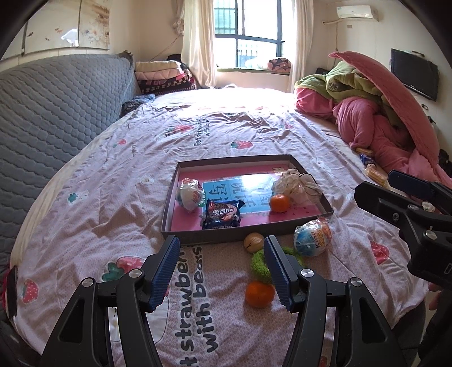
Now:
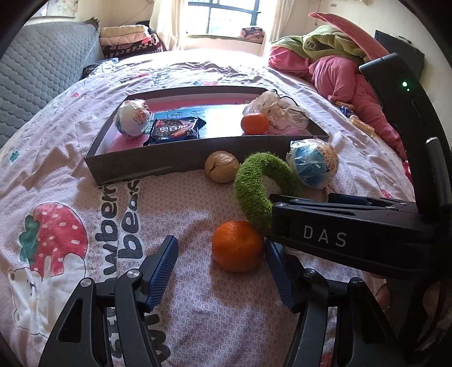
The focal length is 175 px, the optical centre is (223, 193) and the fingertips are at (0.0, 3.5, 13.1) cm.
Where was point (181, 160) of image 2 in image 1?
[228, 237]
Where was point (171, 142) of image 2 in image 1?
[222, 228]
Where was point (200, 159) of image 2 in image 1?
[240, 235]
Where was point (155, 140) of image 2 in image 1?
[211, 221]
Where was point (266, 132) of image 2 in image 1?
[287, 210]
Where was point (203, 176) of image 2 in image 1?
[242, 247]
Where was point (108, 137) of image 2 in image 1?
[170, 208]
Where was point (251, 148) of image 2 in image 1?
[273, 230]
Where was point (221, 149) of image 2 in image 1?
[254, 231]
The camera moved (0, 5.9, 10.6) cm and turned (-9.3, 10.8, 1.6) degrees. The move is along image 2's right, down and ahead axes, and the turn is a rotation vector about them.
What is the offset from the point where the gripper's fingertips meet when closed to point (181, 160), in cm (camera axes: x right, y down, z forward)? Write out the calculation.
Match in image 1: (228, 237)
Lens distortion: small
Corrected for the turn = (228, 237) rotated by (9.3, -10.8, -1.6) degrees = (196, 208)
Parallax in y = 208 - 160 = 48 px
Pixels from centre = 208 - 193 = 15 px
Depth = (focal length * move down - pixels from centre * move ahead) / parallax = (175 * 5.9 - 15 * 10.6) / 48 = (1032.5 - 159) / 48 = 873.5 / 48 = 18.2 cm
Right of the camera: about -4.5 cm
Down from the camera: about -3.5 cm
From the fingertips = (right, down, depth) - fingertips = (-4.5, -3.5, 18.2) - (0.0, 3.5, 13.1) = (-4.5, -7.0, 5.1) cm
If I closed now, would that point be between the fingertips? no
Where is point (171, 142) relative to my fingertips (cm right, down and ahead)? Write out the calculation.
Match in image 1: (222, 228)
Lens distortion: small
Corrected for the turn = (222, 228) rotated by (9.3, -10.8, -1.6) degrees = (189, 200)
Parallax in y = 200 - 142 = 58 px
Pixels from centre = 200 - 193 = 7 px
Depth = (focal length * move down - pixels from centre * move ahead) / parallax = (175 * 5.9 - 7 * 10.6) / 58 = (1032.5 - 74.2) / 58 = 958.3 / 58 = 16.5 cm
Right of the camera: about -5.3 cm
Down from the camera: about -5.1 cm
From the fingertips = (right, down, depth) - fingertips = (-5.3, -5.1, 16.5) - (0.0, 3.5, 13.1) = (-5.3, -8.6, 3.4) cm
If I closed now, would that point be between the fingertips? no
